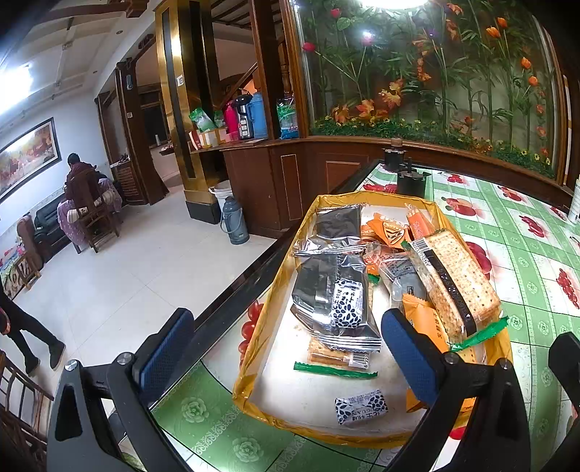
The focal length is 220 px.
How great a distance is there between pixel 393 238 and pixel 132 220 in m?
3.445

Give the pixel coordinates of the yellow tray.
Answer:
[256, 339]

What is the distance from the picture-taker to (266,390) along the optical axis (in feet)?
0.436

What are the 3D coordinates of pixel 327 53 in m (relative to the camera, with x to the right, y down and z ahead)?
(0.236, -1.147, 1.042)

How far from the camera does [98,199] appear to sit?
1.975 meters

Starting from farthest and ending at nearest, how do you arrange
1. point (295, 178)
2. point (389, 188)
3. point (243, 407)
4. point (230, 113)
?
point (230, 113) > point (295, 178) > point (389, 188) > point (243, 407)

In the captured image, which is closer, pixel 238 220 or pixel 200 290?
pixel 200 290

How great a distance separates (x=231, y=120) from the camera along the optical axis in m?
1.669

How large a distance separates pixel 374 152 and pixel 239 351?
1.312 meters

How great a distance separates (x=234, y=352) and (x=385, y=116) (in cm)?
137.9

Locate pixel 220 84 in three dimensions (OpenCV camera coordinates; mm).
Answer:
(-668, -1473, 1726)

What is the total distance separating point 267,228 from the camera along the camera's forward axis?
1.728 m

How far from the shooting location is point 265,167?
4.741ft

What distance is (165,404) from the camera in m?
0.116

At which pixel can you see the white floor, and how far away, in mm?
(119, 283), 1488 mm

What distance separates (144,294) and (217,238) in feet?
2.600

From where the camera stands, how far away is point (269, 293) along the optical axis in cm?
17.3

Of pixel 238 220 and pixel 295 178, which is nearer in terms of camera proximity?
pixel 295 178

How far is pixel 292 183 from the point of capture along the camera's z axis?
1.527m
